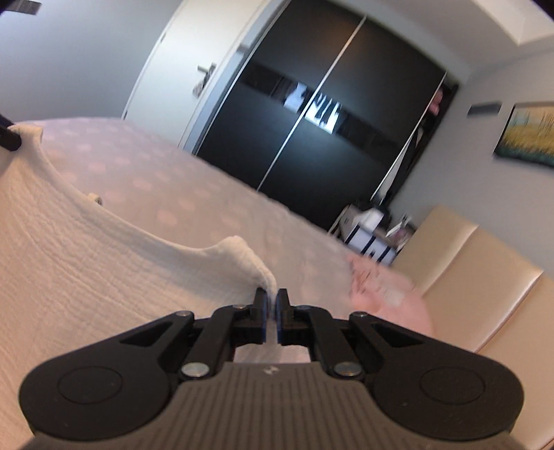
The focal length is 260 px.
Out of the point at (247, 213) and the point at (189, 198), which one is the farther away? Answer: Out of the point at (247, 213) and the point at (189, 198), the one further from the camera is the point at (247, 213).
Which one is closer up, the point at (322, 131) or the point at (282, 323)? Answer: Measured from the camera, the closer of the point at (322, 131) and the point at (282, 323) is the point at (282, 323).
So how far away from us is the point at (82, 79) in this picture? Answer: In camera coordinates, the point at (82, 79) has a depth of 1394 millimetres.
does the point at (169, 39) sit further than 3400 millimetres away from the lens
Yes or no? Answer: No
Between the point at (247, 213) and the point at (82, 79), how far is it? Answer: The real-world distance between the point at (82, 79) and the point at (247, 213) is approximately 1888 millimetres.
